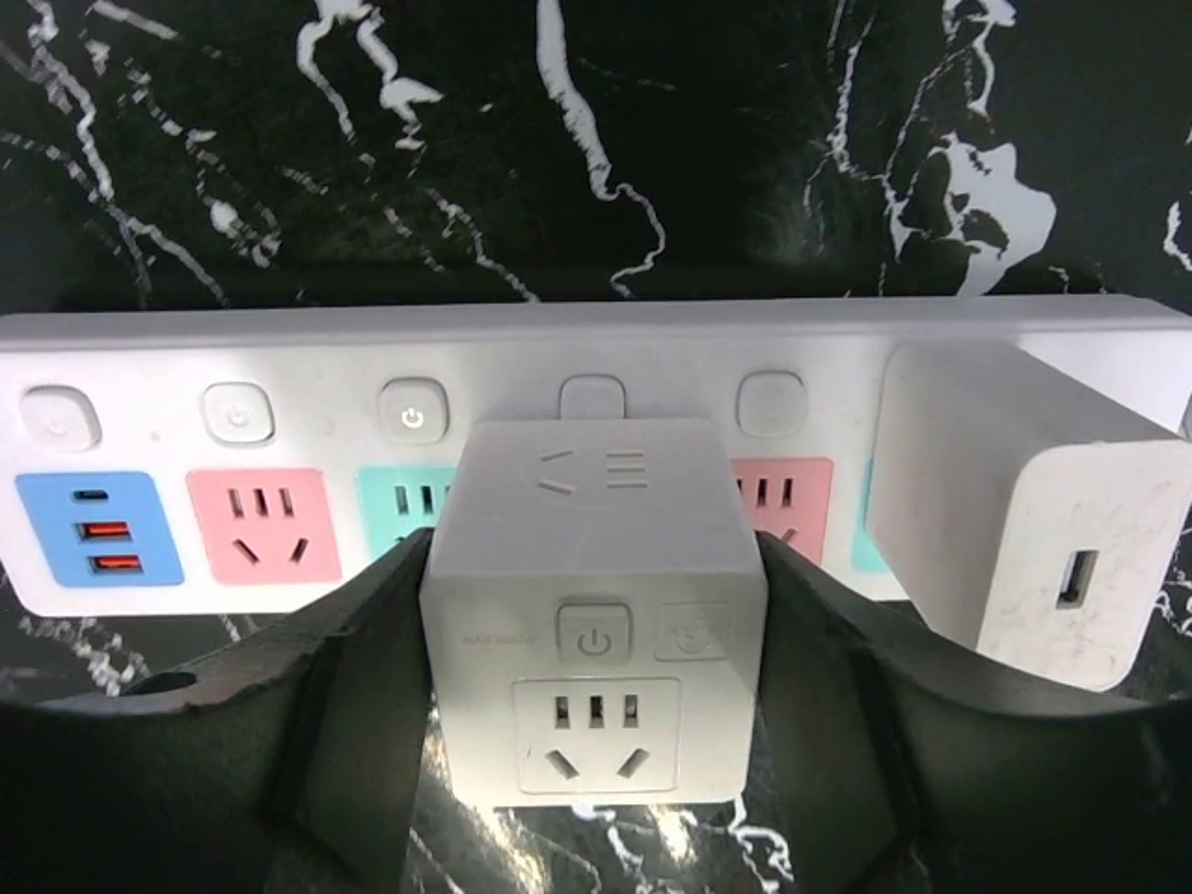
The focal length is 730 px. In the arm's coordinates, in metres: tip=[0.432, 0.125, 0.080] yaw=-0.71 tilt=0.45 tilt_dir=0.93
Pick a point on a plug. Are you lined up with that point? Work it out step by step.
Plug: pixel (593, 595)
Going straight down, the gripper lands at: (594, 549)
Gap right in the picture ≈ 0.001 m
Gap up in the picture ≈ 0.005 m (measured in the arm's xy plane; from this camera angle, the point appears below the landing spot)
Picture right, in the arm's axes = (cos(yaw), sin(yaw)) = (cos(-0.71), sin(-0.71)) = (0.758, -0.652)
Picture up, in the arm's axes = (-sin(yaw), cos(yaw)) = (0.652, 0.758)
Move = gap right × picture right + gap up × picture up = 0.001 × (0.758, -0.652) + 0.005 × (0.652, 0.758) = (0.004, 0.003) m
New position = tip + move = (0.432, 0.125) + (0.004, 0.003) = (0.436, 0.128) m
Distance to move = √(0.004² + 0.003²) = 0.005 m
Lined up (within 0.02 m)? 0.005 < 0.02, so yes
